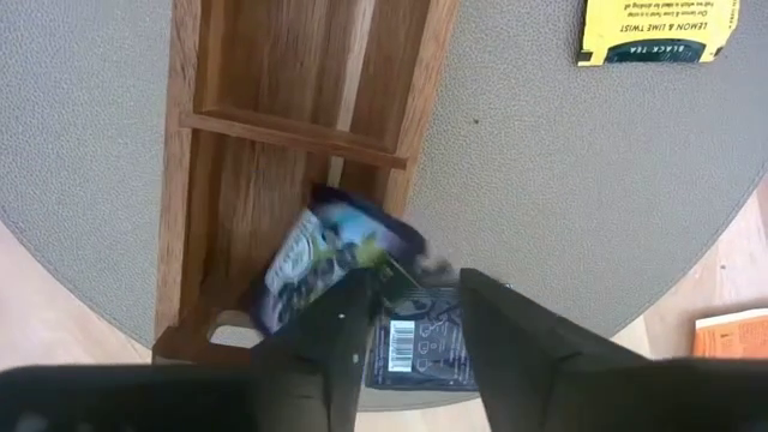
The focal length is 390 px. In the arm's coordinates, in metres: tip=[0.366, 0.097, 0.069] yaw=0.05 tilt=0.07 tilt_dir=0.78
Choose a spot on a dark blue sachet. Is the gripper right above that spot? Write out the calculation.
Dark blue sachet: at (324, 259)
Spot straight below the gripper: (417, 280)
Error right in the image ≈ -0.027 m
Error up in the image ≈ 0.001 m
Image right, in the arm's axes = (cos(yaw), sin(yaw)) = (cos(0.05), sin(0.05)) = (0.999, 0.050)
Image up, in the arm's axes = (-sin(yaw), cos(yaw)) = (-0.050, 0.999)
Move = error right · image right + error up · image up = -0.027 · (0.999, 0.050) + 0.001 · (-0.050, 0.999) = (-0.027, 0.000) m
Target = tip + move = (0.366, 0.097) + (-0.027, 0.000) = (0.339, 0.097) m
Distance to move = √((-0.027)² + 0.000²) = 0.027 m
Lined up (within 0.02 m)? 0.027 ≥ 0.02, so no
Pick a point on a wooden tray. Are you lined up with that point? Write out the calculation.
Wooden tray: at (240, 132)
Spot straight below the gripper: (417, 280)
Error right in the image ≈ -0.052 m
Error up in the image ≈ 0.040 m
Image right, in the arm's axes = (cos(yaw), sin(yaw)) = (cos(0.05), sin(0.05)) = (0.999, 0.050)
Image up, in the arm's axes = (-sin(yaw), cos(yaw)) = (-0.050, 0.999)
Move = error right · image right + error up · image up = -0.052 · (0.999, 0.050) + 0.040 · (-0.050, 0.999) = (-0.054, 0.037) m
Target = tip + move = (0.366, 0.097) + (-0.054, 0.037) = (0.312, 0.134) m
Distance to move = √((-0.054)² + 0.037²) = 0.065 m
Lined up (within 0.02 m)? 0.065 ≥ 0.02, so no
